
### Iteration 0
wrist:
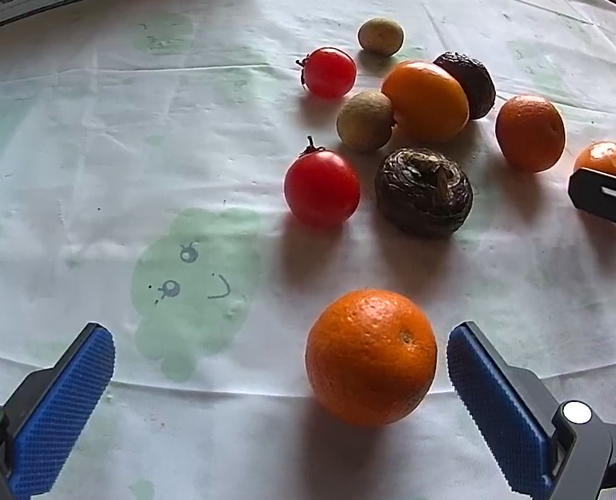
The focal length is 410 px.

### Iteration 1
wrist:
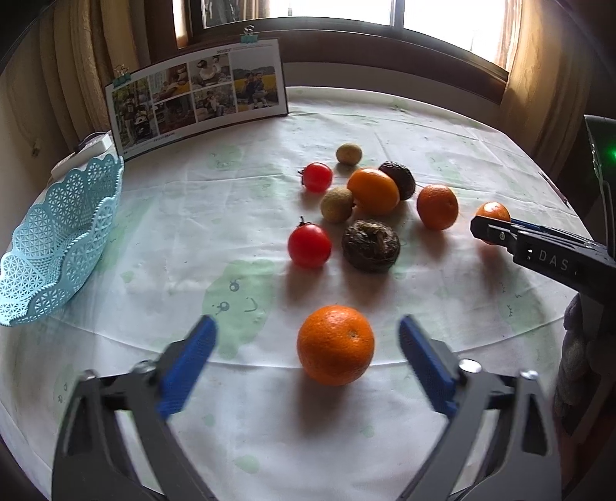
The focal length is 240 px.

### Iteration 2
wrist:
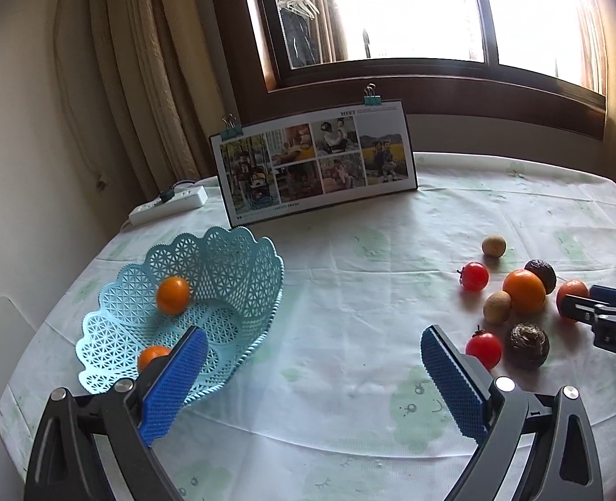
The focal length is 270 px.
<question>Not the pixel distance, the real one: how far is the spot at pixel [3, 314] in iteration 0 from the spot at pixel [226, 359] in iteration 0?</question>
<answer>0.091 m</answer>

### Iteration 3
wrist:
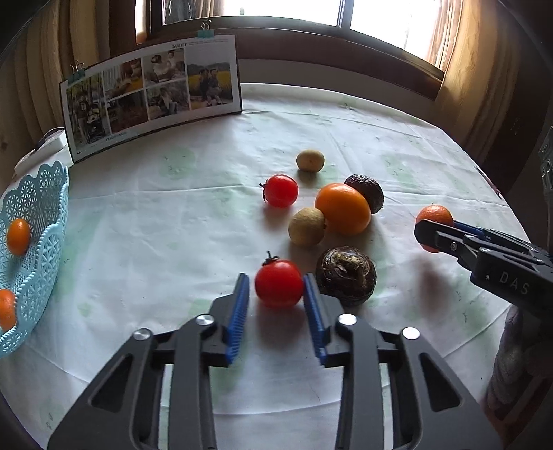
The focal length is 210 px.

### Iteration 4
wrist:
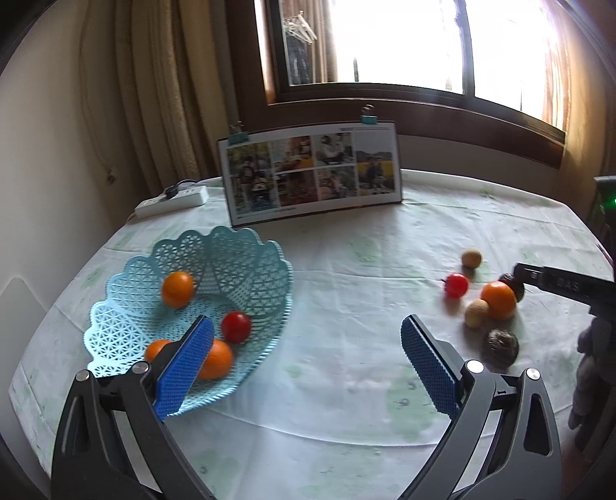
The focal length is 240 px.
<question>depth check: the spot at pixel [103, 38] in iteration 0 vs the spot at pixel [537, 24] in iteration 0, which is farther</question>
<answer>the spot at pixel [537, 24] in iteration 0</answer>
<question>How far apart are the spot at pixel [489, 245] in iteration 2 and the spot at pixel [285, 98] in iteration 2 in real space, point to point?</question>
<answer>0.708 m</answer>
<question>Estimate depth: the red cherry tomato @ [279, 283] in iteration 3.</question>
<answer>0.110 m</answer>
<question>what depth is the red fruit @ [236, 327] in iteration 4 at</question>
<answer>0.190 m</answer>
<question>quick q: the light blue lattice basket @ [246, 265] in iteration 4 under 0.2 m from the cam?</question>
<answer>nope</answer>
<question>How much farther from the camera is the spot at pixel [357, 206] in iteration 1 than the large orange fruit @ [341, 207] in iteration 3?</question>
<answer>0.049 m</answer>
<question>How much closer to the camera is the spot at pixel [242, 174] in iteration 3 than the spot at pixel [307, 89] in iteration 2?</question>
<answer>0.483 m</answer>
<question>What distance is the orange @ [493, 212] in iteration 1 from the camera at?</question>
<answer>0.150 m</answer>
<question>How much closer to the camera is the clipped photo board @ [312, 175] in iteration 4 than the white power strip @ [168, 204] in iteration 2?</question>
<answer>0.129 m</answer>
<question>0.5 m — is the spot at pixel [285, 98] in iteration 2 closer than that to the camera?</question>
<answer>nope</answer>
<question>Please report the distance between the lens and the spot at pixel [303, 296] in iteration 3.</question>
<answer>0.112 m</answer>
